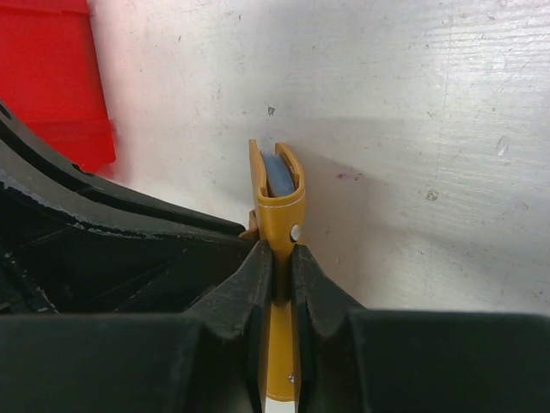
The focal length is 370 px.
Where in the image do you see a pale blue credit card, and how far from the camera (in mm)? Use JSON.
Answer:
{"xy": [275, 179], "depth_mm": 148}

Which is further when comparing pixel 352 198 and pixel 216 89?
pixel 216 89

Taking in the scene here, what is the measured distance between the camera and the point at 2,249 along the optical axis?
0.111 m

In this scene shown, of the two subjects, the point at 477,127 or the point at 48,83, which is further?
the point at 48,83

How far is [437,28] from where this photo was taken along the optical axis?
13.7 cm

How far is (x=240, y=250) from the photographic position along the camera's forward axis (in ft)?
0.565

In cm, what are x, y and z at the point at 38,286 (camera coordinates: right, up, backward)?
(-7.7, -2.6, -12.4)

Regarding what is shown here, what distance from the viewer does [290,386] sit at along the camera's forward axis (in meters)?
0.166

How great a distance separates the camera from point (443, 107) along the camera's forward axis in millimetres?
142

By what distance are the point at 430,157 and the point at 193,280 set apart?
11.3cm

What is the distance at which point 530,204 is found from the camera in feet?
0.428

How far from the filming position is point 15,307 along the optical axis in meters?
0.120

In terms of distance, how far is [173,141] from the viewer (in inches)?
10.52

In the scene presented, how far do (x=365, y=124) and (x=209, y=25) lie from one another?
4.52 inches

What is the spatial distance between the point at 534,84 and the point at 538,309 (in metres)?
0.083

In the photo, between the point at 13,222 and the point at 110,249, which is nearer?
the point at 13,222

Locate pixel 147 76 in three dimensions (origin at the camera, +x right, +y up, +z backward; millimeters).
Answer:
(-90, 93, -267)
